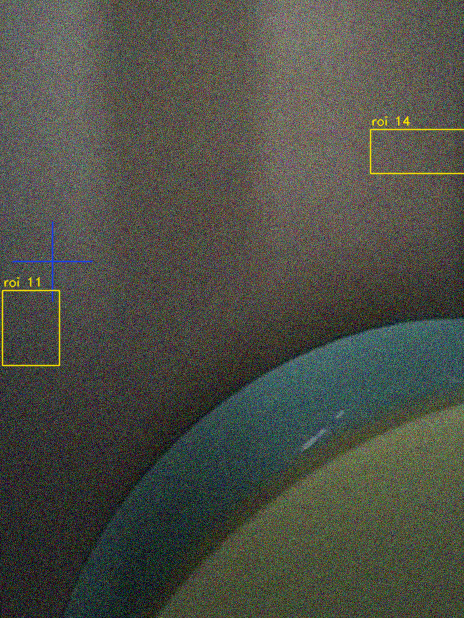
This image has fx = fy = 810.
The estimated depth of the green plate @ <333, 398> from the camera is 6.8 inches.
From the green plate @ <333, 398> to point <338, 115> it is 2.3 inches.
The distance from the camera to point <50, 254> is 6.1 inches.
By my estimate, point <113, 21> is 5.9 inches from the camera.
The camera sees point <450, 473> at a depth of 6.5 inches.
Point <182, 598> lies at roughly 5.6 inches from the camera.
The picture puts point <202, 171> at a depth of 6.3 inches.
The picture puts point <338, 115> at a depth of 6.4 inches.
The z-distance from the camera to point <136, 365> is 6.5 inches.
